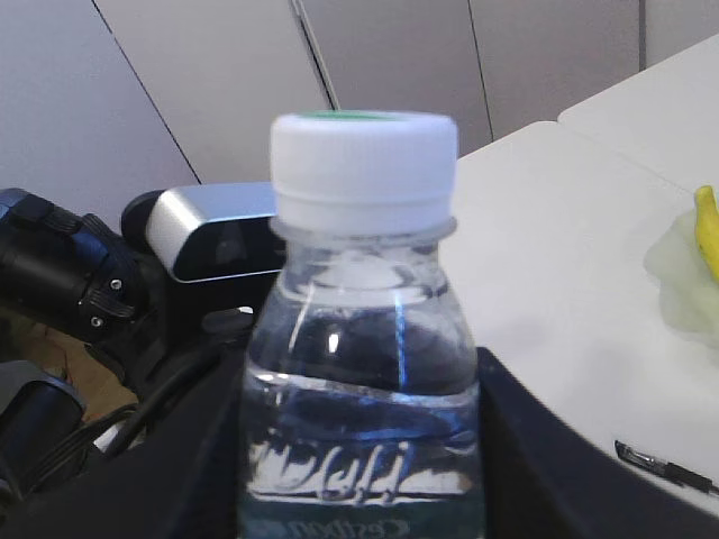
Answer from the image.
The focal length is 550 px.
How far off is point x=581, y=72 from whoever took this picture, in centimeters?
145.6 cm from the camera.
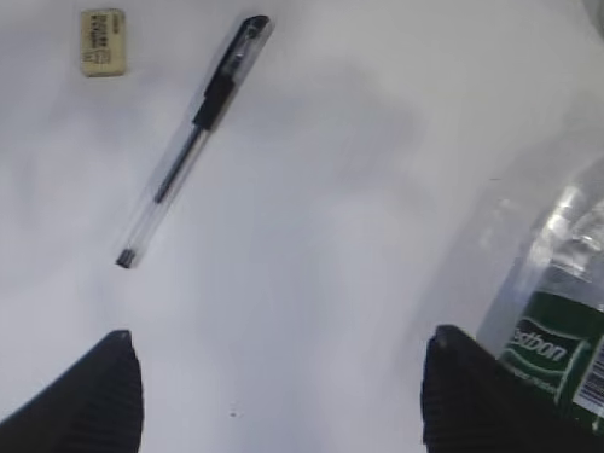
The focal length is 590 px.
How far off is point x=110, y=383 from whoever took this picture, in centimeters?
9.8 cm from the camera.
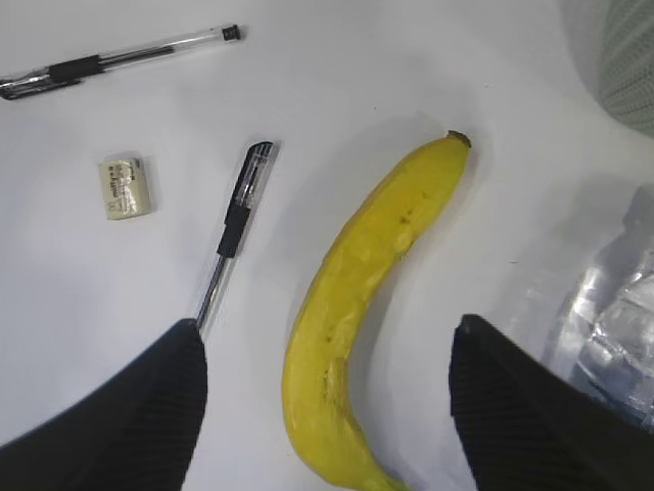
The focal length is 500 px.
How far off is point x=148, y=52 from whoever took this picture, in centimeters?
29.4 cm from the camera.
